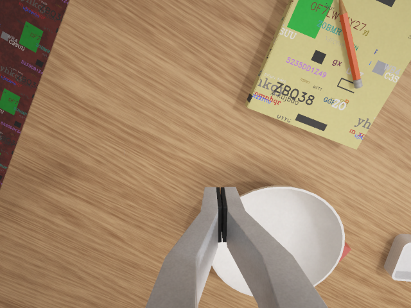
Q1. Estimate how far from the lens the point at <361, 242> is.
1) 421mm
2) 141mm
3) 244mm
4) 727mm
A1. 1)

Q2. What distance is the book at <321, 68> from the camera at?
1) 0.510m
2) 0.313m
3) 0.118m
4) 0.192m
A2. 2)

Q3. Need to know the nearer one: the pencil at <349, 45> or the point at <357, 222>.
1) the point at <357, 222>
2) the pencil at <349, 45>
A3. 2)

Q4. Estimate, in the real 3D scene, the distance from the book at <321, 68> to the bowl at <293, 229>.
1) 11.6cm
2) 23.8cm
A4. 2)

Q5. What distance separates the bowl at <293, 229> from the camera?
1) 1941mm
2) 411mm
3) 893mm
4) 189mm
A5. 2)

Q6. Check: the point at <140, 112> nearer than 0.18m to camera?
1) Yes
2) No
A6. 2)

